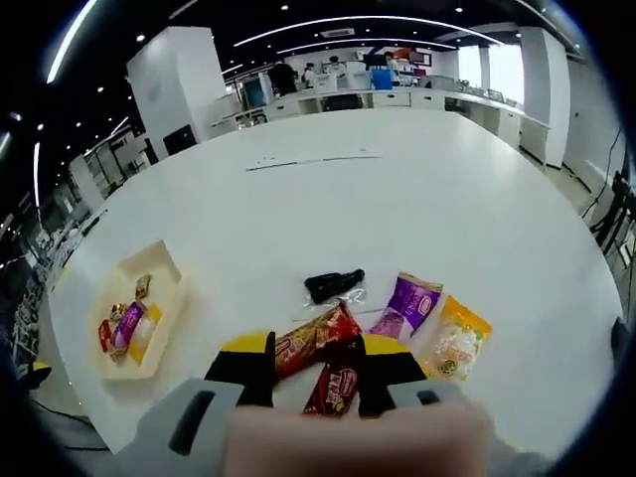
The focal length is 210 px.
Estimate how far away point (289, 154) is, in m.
0.452
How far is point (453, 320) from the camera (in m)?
0.123
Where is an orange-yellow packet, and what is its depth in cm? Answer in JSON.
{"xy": [453, 348], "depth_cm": 10.9}
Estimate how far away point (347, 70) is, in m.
1.682
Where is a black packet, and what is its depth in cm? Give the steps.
Position in the image: (333, 285)
Edges: (309, 292), (363, 279)
Size in the image = √((363 − 309)² + (292 − 279)²) = 56 px
Real size ≈ 4.8 cm
Depth = focal length × real size ÷ size in the image = 210 × 4.8 ÷ 56 = 18.0 cm
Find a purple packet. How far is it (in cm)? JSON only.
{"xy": [407, 303], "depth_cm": 14.4}
